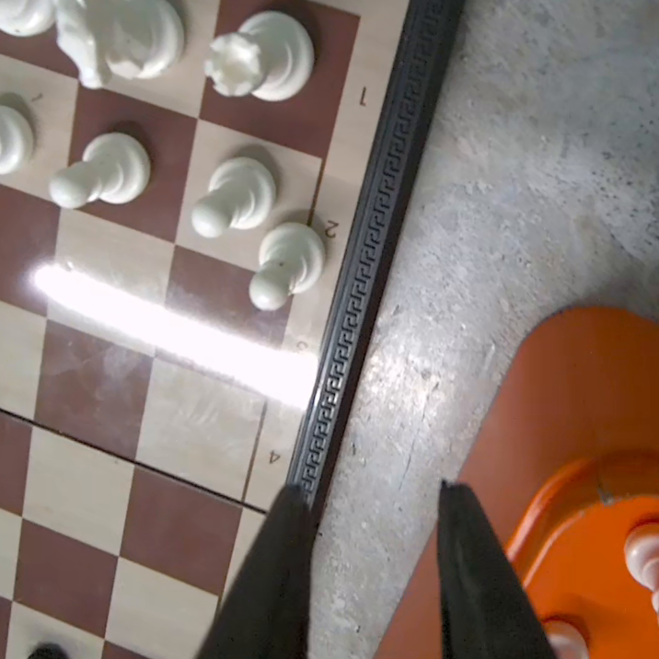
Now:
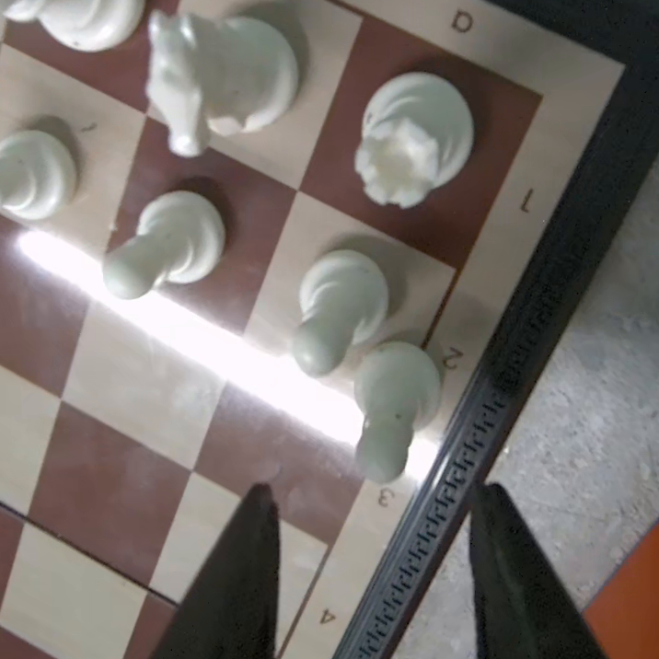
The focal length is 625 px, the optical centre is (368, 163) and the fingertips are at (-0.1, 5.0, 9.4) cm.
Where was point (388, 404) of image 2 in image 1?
[284, 269]
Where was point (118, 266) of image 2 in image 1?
[59, 180]
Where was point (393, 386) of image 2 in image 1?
[287, 255]
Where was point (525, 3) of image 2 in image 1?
out of view
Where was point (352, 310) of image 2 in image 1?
[238, 194]
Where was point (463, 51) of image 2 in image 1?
out of view
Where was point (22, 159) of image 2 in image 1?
out of view
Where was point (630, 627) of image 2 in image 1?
[515, 432]
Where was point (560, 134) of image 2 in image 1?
[377, 43]
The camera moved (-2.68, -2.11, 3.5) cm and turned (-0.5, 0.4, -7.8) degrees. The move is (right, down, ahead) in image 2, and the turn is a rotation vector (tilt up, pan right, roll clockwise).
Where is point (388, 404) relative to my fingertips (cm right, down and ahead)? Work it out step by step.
Same point in image 1: (284, 269)
Lens distortion: small
Corrected for the turn = (284, 269) rotated by (0.5, -0.4, 7.8) degrees = (266, 251)
Disparity in y = 251 - 404 = -153 px
Pixels from centre = 251 - 163 = 88 px
Depth = (focal length * move down - pixels from centre * move ahead) / disparity = (625 * (-2.11) - 88 * 3.5) / (-153) = (-1318.75 - 308) / (-153) = -1626.75 / (-153) = 10.6 cm
Right of the camera ≈ 0.3 cm
Down from the camera ≈ 3.9 cm
Offset = (right, down, depth) - fingertips = (0.3, 3.9, 10.6) - (-0.1, 5.0, 9.4) = (0.4, -1.1, 1.2) cm
Between the fingers? no
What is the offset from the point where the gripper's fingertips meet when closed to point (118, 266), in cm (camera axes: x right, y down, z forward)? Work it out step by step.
Same point in image 1: (59, 180)
Lens distortion: small
Corrected for the turn = (59, 180) rotated by (0.5, -0.4, 7.8) degrees = (54, 132)
Disparity in y = 132 - 266 = -134 px
Pixels from centre = 132 - 163 = -31 px
Depth = (focal length * move down - pixels from centre * move ahead) / disparity = (625 * (-2.11) - (-31) * 3.5) / (-134) = (-1318.75 - (-108.5)) / (-134) = -1210.25 / (-134) = 9.0 cm
Right of the camera = (x - centre x) * depth / focal length = (118 - 368) * 9.0 / 625 = -3.6 cm
Down from the camera = (y - centre y) * depth / focal length = (266 - 163) * 9.0 / 625 = 1.5 cm
Offset = (right, down, depth) - fingertips = (-3.6, 1.5, 9.0) - (-0.1, 5.0, 9.4) = (-3.5, -3.5, -0.4) cm
Between the fingers? no
